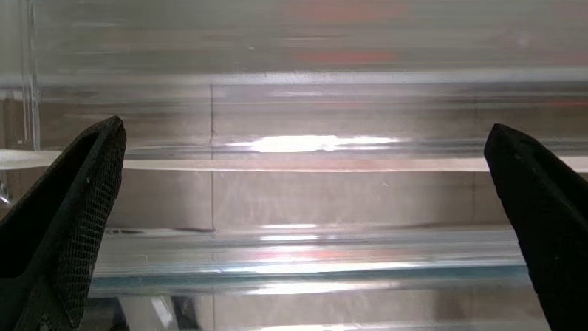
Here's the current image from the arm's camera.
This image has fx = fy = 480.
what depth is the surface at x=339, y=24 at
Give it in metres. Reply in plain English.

In camera coordinates, the surface at x=339, y=24 has a depth of 0.309 metres.

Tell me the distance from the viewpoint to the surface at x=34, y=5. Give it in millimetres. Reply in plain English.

Looking through the camera, the surface at x=34, y=5 is about 290 millimetres away.

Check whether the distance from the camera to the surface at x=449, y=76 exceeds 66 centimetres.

No

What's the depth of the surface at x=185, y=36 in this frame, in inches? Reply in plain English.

The depth of the surface at x=185, y=36 is 11.9 inches.

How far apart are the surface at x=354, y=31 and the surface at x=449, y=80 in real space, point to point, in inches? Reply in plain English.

The distance separating the surface at x=354, y=31 and the surface at x=449, y=80 is roughly 2.8 inches.

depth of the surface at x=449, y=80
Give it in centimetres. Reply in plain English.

The surface at x=449, y=80 has a depth from the camera of 31.9 centimetres.

